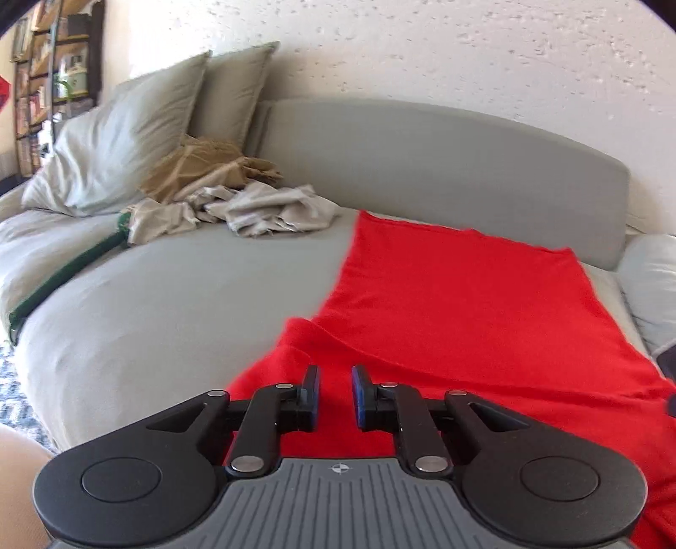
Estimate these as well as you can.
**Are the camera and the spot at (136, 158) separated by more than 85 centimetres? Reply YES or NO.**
NO

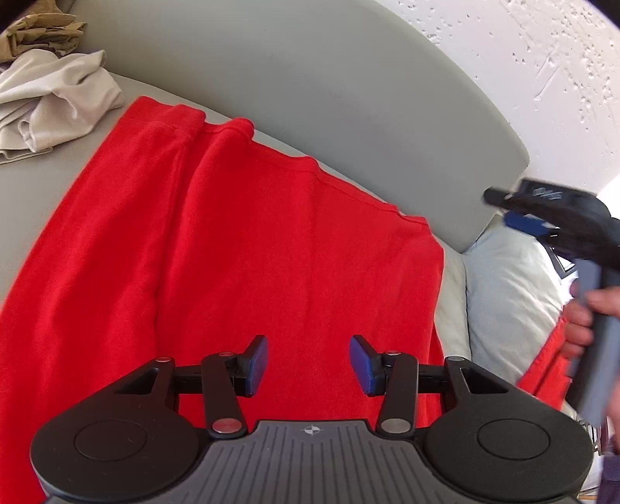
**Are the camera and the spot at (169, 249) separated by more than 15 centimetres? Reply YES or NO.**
YES

